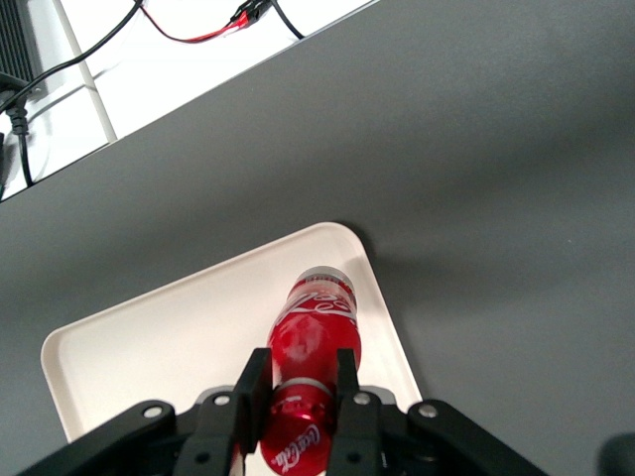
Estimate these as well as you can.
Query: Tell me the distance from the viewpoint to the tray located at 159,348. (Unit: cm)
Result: Roughly 38.2 cm.
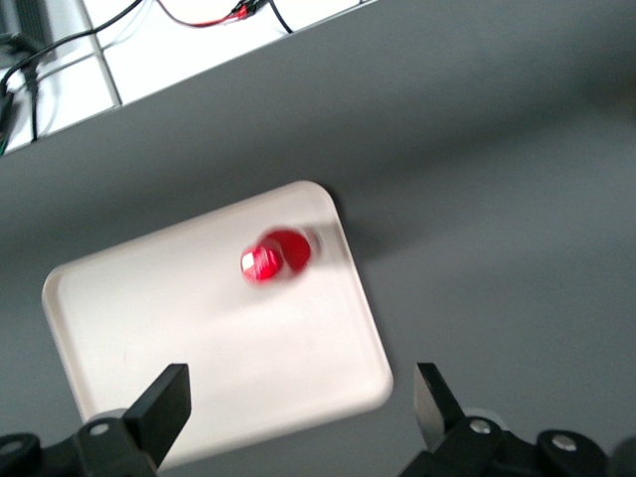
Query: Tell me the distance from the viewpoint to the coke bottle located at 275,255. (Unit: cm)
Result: Roughly 31.7 cm.
